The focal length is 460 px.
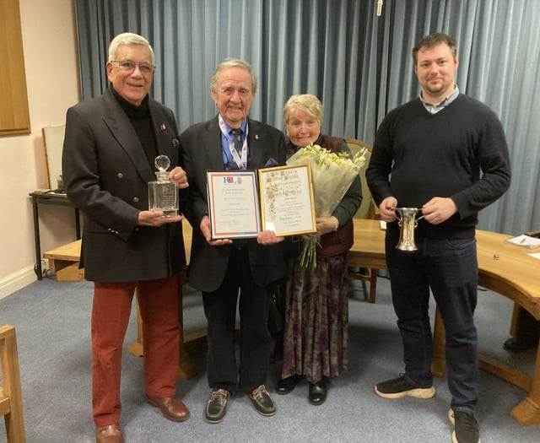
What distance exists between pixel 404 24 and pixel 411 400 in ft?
9.06

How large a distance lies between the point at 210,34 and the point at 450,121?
267 centimetres

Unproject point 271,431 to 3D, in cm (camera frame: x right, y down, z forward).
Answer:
(1, 96, 208)

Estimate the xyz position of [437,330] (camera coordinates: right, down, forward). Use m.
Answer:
(0.94, 0.61, 2.55)

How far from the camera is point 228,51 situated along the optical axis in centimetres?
388

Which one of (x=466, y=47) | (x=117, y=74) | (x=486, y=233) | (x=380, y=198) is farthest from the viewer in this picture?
(x=466, y=47)

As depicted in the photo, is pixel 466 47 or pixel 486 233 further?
pixel 466 47

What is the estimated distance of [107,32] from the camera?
4121 mm

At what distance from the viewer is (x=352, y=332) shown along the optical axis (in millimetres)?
3062

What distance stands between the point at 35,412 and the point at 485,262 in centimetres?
229

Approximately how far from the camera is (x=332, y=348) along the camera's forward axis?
7.41 feet

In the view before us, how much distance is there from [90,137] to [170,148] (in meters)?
0.33

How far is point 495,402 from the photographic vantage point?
2305 mm

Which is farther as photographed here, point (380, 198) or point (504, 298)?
point (504, 298)

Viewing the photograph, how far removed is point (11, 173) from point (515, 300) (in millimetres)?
3563

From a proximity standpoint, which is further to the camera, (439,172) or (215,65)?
(215,65)

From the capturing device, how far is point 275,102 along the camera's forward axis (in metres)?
3.87

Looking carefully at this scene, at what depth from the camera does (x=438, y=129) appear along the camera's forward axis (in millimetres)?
1844

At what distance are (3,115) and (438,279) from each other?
3251 millimetres

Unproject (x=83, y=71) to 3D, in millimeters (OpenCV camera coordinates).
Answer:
(-1723, -1391, 4227)

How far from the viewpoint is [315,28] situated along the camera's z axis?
3.65 meters

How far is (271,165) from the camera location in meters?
1.93

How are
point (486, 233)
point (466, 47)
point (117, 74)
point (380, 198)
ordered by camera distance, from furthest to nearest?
point (466, 47) → point (486, 233) → point (380, 198) → point (117, 74)
